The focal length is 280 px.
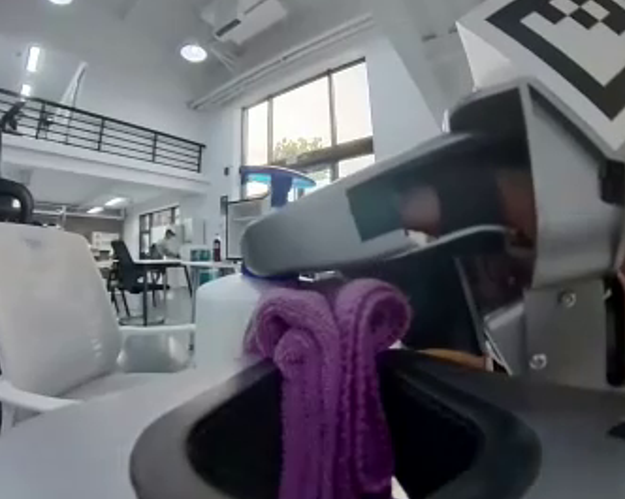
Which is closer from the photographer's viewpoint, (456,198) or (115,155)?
(456,198)

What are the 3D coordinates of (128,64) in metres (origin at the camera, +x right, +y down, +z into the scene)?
(-3.770, -3.615, 4.464)

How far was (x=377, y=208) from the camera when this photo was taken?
89mm

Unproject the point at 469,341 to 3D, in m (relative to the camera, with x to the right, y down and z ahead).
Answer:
(0.077, 0.047, 0.130)

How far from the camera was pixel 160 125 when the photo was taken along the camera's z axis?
5.459 m

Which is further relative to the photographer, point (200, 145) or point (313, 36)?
point (200, 145)

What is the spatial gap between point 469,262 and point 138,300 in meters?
3.878

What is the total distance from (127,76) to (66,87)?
4.043ft

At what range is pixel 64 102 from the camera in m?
3.820

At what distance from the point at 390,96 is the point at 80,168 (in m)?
5.565

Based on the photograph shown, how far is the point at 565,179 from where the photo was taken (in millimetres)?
57

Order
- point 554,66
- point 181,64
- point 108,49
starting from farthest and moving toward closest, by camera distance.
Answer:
point 181,64, point 108,49, point 554,66

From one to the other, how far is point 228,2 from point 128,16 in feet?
6.695

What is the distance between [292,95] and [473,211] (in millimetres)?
6078

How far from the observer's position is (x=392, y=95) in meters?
4.005

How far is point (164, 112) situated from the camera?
544.9 cm

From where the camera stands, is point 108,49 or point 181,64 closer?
point 108,49

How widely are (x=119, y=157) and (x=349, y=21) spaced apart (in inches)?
190.99

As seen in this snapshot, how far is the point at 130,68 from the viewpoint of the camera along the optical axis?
4536mm

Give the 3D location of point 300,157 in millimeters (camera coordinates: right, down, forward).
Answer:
(-241, -1768, 5260)

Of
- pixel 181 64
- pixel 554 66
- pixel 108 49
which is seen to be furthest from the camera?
pixel 181 64

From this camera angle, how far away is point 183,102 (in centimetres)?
573.9

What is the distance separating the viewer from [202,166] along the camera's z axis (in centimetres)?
632.0
